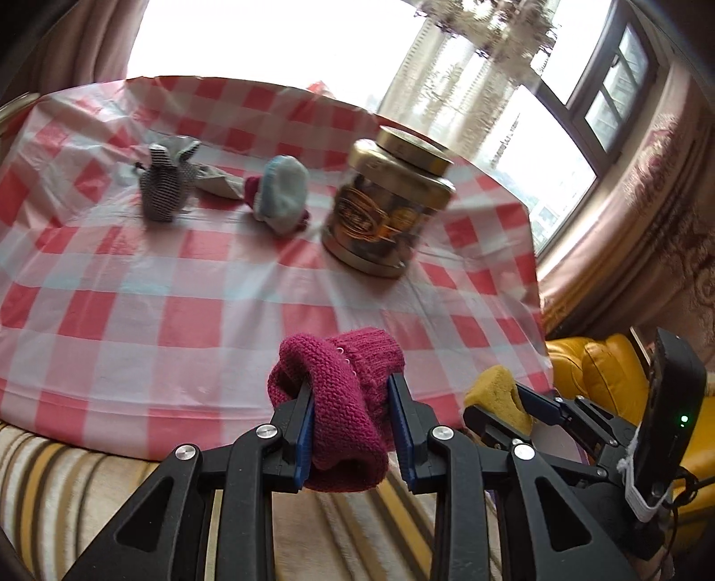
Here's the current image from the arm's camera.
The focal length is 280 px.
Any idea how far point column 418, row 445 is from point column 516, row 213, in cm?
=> 52 cm.
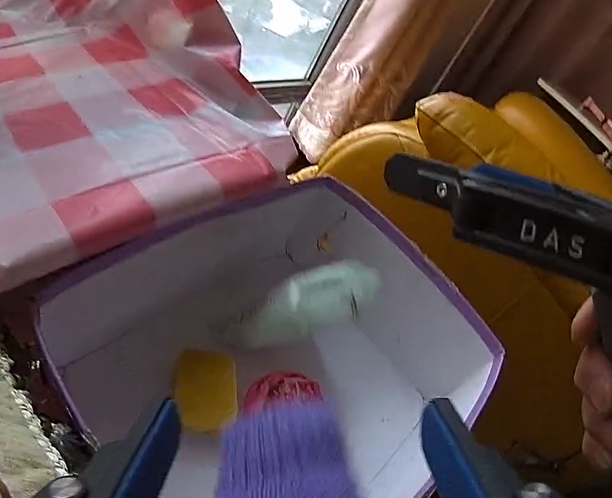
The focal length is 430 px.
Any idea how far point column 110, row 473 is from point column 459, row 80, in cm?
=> 179 cm.
